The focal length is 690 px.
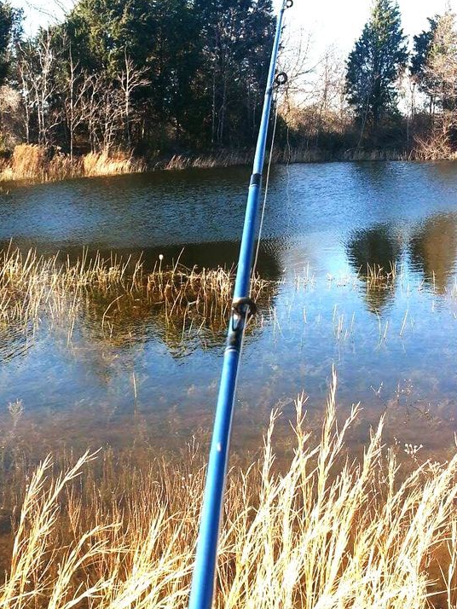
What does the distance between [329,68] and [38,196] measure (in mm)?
32638

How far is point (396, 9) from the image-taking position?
48.0 meters

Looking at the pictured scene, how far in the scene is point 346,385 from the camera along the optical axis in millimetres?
8056

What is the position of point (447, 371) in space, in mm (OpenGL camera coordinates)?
(2541, -776, -8442)

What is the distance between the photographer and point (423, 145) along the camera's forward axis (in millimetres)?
43586

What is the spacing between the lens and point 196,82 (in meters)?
39.3

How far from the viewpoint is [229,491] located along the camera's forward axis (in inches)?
206

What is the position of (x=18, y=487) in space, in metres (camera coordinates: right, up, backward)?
(-1.70, -1.48, -5.51)

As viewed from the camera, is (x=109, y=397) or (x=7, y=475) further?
(x=109, y=397)

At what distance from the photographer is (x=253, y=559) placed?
345 cm

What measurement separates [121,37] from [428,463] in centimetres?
3206

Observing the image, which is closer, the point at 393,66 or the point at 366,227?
the point at 366,227

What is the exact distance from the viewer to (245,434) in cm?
667

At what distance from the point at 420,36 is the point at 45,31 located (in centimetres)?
2896

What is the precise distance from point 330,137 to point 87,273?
112 ft

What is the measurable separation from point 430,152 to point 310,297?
113 feet

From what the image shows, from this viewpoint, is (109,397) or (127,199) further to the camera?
(127,199)

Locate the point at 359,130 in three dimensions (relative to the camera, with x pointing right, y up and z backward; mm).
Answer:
(8591, 11580, -46633)

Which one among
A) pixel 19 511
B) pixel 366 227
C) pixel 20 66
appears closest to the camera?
pixel 19 511

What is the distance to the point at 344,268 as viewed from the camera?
568 inches

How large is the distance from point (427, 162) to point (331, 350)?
33932 millimetres

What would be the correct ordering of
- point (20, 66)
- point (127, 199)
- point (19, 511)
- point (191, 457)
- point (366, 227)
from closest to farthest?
point (19, 511) < point (191, 457) < point (366, 227) < point (127, 199) < point (20, 66)

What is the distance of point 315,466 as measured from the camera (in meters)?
6.06
